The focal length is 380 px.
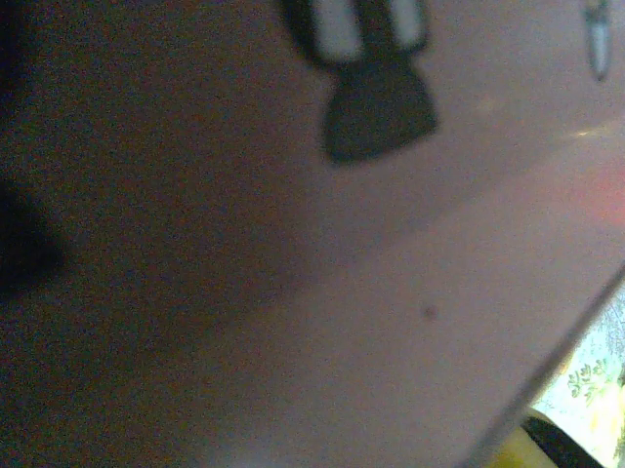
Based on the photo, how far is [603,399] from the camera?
1.043 feet

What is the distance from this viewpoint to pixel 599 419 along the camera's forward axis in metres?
0.317

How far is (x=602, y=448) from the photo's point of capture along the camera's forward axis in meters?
0.328

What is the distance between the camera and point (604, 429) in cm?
32.7

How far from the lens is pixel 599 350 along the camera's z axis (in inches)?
11.85

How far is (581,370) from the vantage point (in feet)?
0.917

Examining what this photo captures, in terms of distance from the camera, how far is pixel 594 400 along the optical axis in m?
0.304
